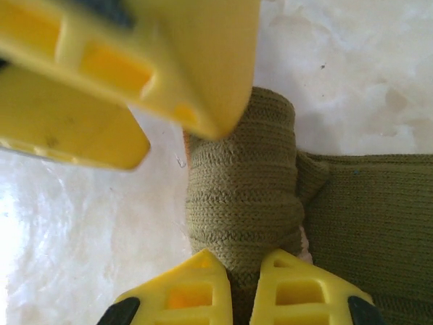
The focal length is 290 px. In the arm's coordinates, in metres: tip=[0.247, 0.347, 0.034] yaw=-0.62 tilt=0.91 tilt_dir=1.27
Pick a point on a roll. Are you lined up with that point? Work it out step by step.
Roll: pixel (244, 192)
Going straight down, the gripper lands at: (257, 268)
Error right in the picture ≈ 0.010 m, after correcting for the viewing angle (in raw pixels, the point is left of the landing spot)
Error up in the picture ≈ 0.020 m
Picture right, in the arm's axes = (cos(yaw), sin(yaw)) = (cos(-0.62), sin(-0.62)) = (0.814, -0.581)
Picture up, in the arm's axes = (-sin(yaw), cos(yaw)) = (0.581, 0.814)
Move = error right × picture right + error up × picture up = 0.010 × (0.814, -0.581) + 0.020 × (0.581, 0.814) = (0.020, 0.010) m
Goal = tip + move = (0.247, 0.347) + (0.020, 0.010) = (0.267, 0.357) m
Length of the move = √(0.020² + 0.010²) = 0.022 m
Lined up (within 0.02 m)? 0.022 ≥ 0.02, so no
